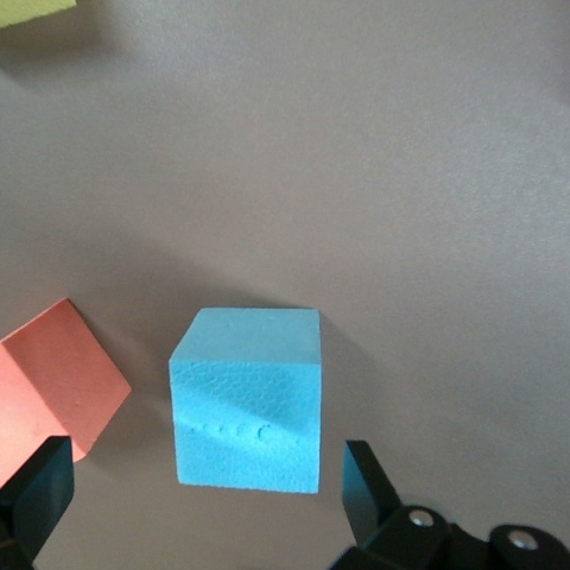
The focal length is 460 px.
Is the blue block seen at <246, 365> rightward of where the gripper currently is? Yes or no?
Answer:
yes
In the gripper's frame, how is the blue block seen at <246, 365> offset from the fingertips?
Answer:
right: 1.4 centimetres / up: 3.3 centimetres / forward: 1.4 centimetres
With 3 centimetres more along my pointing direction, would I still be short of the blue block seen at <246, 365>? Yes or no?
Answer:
no
